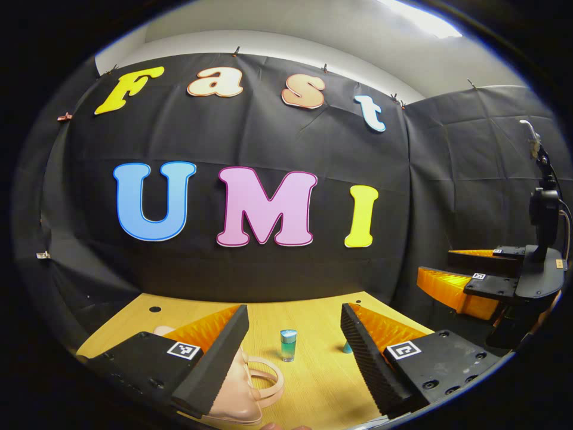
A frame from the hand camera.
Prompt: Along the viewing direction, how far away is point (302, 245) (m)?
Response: 0.71 m

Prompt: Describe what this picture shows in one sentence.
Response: A fisheye view shows two black-and-orange gripper fingers over a light wooden table with a few small items, in front of black cloth with colourful letters reading "Fast UMI".

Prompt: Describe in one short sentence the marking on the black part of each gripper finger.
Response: Each has a white square with a black-and-white marker pattern on it.

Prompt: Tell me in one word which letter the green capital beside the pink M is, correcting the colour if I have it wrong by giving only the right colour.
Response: Yellow

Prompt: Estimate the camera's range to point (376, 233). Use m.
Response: 0.79 m

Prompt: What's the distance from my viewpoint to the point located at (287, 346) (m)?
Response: 0.37 m

